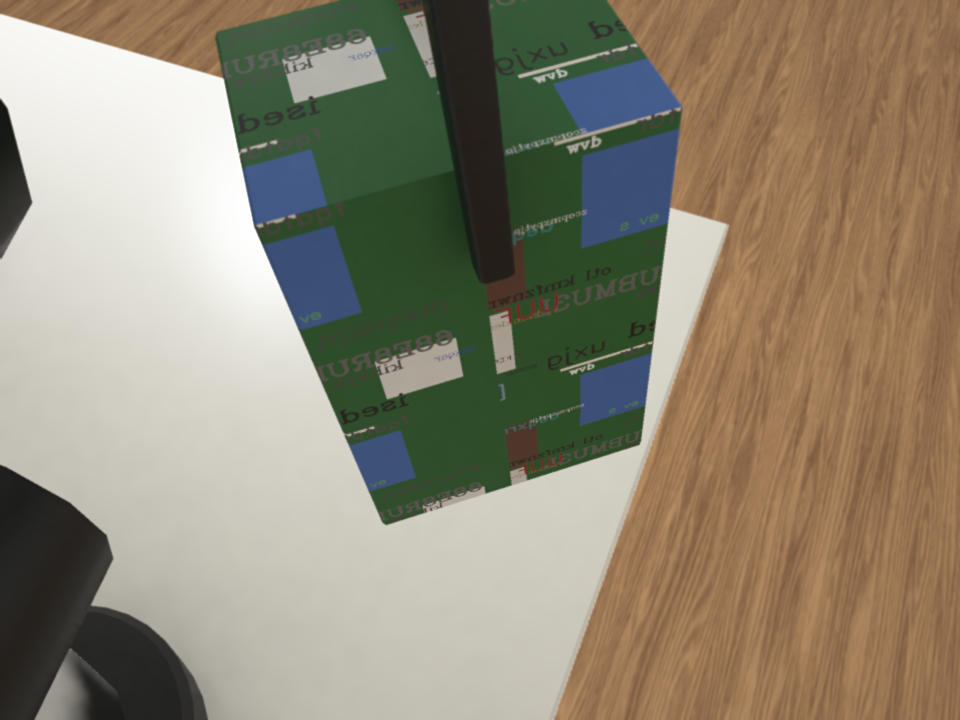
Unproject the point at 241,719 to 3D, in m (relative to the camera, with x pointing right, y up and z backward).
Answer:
(-0.110, -0.166, -0.395)

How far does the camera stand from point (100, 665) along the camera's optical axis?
0.38 metres

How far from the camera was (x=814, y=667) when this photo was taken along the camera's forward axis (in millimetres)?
1284

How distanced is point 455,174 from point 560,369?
0.07 metres

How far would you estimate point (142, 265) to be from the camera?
22.20 inches

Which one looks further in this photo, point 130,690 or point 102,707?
point 130,690

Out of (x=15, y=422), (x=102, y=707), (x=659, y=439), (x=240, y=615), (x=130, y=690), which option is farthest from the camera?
(x=659, y=439)

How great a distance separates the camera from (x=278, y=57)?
174 mm

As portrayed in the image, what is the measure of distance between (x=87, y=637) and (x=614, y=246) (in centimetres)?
32.3

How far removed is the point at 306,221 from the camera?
0.15 metres

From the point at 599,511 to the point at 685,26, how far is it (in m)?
2.13

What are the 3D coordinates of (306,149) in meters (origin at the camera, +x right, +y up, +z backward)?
(-0.032, 0.038, -0.156)

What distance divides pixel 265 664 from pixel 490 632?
109 mm

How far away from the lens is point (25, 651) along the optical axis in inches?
9.98

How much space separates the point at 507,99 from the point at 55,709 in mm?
265

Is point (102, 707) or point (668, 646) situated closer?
point (102, 707)

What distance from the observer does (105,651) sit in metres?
0.38

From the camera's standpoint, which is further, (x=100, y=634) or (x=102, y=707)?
(x=100, y=634)

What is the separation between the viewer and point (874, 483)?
1472 millimetres

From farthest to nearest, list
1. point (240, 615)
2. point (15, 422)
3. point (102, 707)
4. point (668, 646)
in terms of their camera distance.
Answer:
point (668, 646) → point (15, 422) → point (240, 615) → point (102, 707)

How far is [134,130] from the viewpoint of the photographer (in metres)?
0.65

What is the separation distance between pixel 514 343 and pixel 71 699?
229mm

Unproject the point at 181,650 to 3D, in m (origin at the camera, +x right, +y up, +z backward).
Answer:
(-0.144, -0.140, -0.414)
